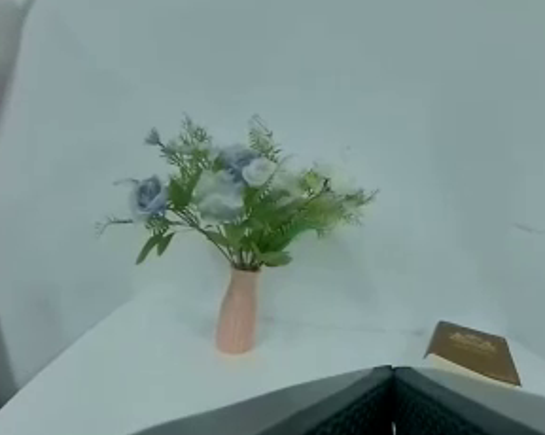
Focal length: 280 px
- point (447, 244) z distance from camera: 0.553 metres
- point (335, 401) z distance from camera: 0.074 metres
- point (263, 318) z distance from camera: 0.579 metres
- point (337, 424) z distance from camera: 0.066 metres
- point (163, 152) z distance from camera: 0.387 metres
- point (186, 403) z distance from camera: 0.321 metres
